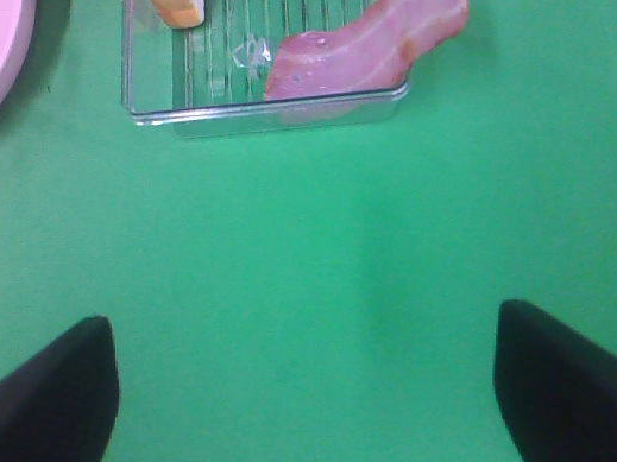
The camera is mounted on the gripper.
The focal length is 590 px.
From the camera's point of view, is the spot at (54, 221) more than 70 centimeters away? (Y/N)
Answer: N.
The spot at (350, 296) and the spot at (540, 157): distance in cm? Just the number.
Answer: 11.5
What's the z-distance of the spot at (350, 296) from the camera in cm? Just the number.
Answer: 29.2
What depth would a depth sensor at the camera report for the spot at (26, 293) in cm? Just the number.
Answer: 31.2
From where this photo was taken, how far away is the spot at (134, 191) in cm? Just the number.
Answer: 31.4
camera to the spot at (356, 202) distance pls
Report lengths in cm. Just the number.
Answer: 29.9
